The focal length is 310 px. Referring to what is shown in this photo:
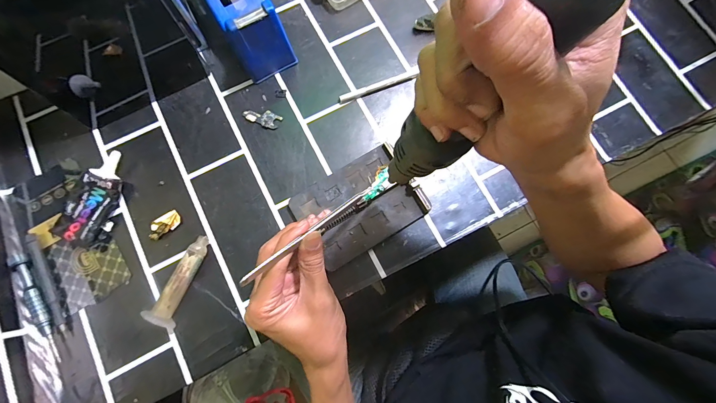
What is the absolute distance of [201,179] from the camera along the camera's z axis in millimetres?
342

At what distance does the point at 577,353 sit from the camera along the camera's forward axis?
288 millimetres

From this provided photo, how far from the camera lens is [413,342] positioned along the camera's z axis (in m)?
0.46

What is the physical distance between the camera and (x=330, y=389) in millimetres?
265

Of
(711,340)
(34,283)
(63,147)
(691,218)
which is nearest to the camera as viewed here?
(711,340)

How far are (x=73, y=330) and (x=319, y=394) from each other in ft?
0.82

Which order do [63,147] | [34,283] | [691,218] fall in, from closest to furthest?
[34,283] < [63,147] < [691,218]

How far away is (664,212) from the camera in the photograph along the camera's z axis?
45.30 inches

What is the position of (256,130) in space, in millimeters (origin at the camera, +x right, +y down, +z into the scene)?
(-115, -80, 354)

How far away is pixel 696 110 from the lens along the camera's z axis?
1.201 feet

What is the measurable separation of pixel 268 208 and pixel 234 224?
0.04 metres

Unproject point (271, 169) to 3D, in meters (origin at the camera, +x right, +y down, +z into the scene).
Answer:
(-0.095, -0.035, 0.344)

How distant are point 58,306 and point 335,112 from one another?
34.2 cm

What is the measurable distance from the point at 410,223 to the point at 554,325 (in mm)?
200

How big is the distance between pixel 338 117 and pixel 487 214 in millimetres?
197

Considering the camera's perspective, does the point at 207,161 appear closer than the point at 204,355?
No

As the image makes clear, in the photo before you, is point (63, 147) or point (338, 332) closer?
point (338, 332)

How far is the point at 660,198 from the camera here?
1152 mm

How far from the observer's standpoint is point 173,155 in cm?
34.6

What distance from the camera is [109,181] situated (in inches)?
12.59

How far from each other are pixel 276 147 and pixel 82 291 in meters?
0.24

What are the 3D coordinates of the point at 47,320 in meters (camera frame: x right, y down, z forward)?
(-0.299, 0.114, 0.300)

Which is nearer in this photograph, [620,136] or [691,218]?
[620,136]
